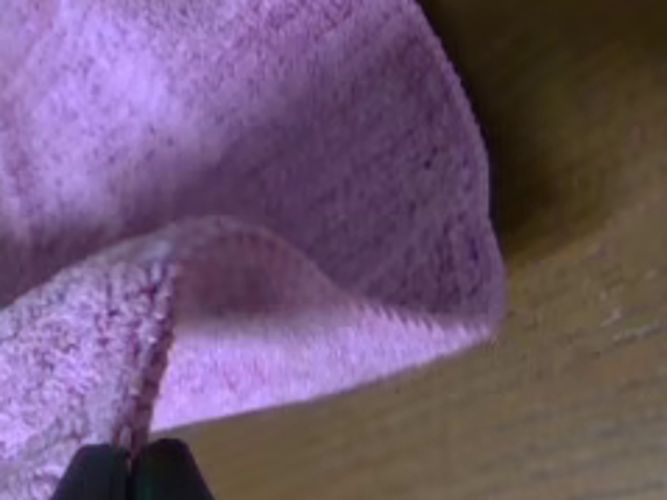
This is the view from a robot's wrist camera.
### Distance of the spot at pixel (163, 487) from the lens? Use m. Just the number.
0.083

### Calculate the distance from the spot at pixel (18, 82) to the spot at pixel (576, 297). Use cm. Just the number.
18.8

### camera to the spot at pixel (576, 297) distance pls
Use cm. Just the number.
17.1

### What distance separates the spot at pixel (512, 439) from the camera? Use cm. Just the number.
17.9

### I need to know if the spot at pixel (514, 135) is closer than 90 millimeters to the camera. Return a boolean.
false

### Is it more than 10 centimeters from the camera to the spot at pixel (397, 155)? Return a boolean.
true

